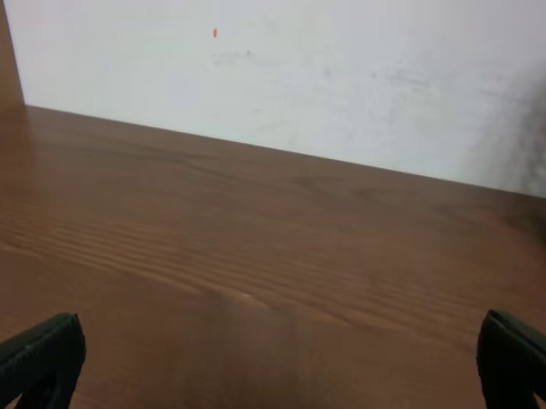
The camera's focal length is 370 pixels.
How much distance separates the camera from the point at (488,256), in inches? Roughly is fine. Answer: 17
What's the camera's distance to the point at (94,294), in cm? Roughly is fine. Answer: 31
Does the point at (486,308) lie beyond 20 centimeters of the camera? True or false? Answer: true
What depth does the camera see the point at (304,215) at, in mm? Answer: 462
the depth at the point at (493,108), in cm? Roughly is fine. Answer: 55
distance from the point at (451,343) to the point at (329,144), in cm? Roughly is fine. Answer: 37
